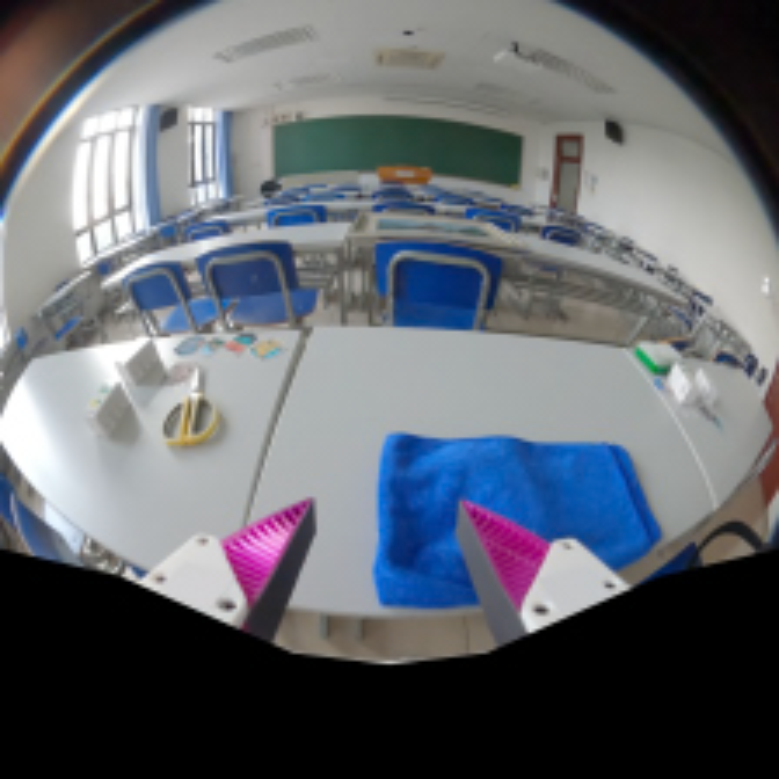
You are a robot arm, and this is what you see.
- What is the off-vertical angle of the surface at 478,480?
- 79°
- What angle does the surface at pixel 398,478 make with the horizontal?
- 16°
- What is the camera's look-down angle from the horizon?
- 42°
